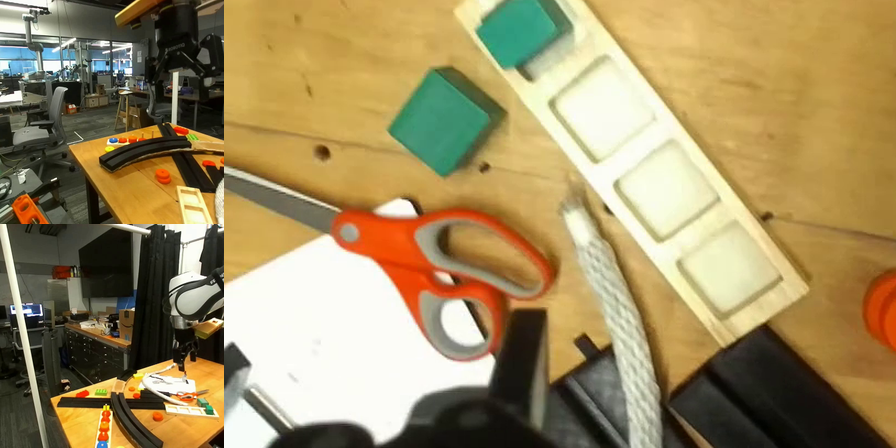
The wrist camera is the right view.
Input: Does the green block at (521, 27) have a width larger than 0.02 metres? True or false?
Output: True.
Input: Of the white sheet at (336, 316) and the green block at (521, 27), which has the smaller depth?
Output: the green block
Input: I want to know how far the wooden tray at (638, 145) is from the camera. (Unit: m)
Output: About 0.397 metres from the camera.
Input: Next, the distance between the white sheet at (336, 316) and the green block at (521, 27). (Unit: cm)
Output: That's roughly 20.0 centimetres.
